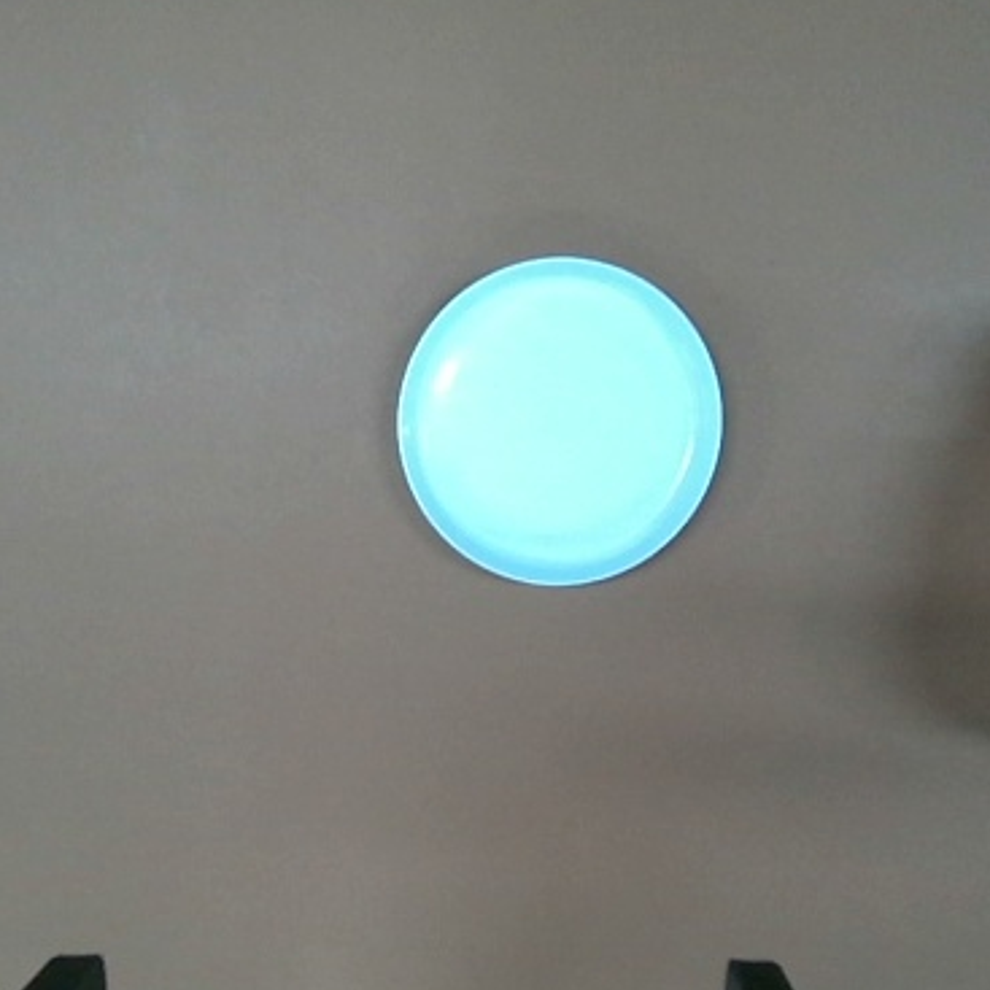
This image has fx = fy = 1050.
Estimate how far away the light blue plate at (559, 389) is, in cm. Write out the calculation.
Real size ~ 18.5 cm
Edges: (559, 257), (559, 584)
Size in pixels = 584 - 257 = 327 px
Distance = focal length * real size / size in pixels = 1050 * 18.5 / 327 = 59.4 cm
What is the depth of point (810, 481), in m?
0.62
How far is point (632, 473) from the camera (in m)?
0.61
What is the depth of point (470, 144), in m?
0.59
